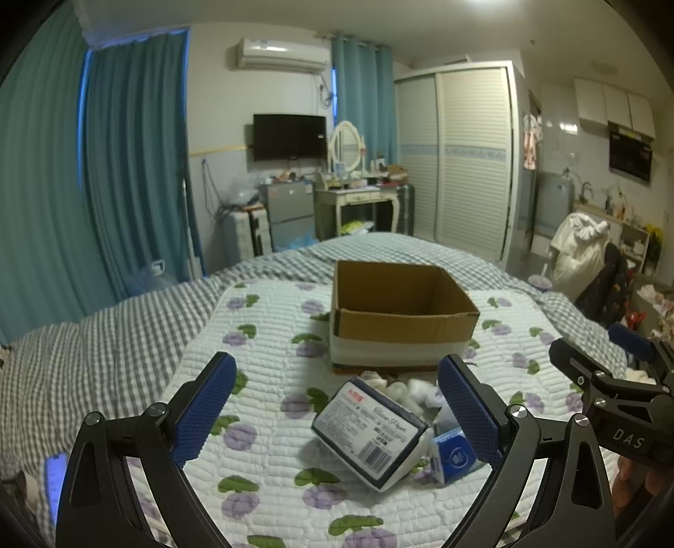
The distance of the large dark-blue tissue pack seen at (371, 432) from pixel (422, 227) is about 113.1 in.
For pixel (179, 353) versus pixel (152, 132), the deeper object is pixel (152, 132).
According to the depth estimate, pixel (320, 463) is 10.0 in from the camera.
